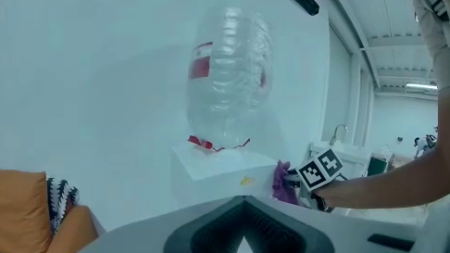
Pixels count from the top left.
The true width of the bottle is 25.1 centimetres.
